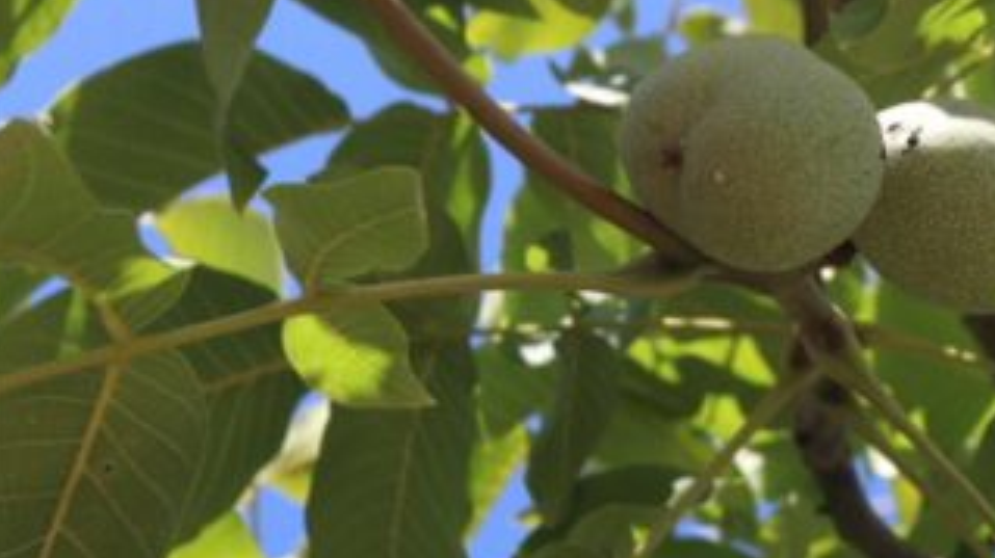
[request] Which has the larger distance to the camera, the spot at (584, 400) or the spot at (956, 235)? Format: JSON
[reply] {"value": "spot at (584, 400)"}
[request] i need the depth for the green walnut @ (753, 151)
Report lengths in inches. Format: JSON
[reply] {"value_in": 25.8}
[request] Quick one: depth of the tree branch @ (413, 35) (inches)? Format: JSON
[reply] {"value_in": 25.2}
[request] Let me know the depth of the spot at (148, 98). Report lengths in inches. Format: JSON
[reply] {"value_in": 31.7}
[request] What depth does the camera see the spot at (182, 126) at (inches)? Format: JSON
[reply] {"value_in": 31.9}
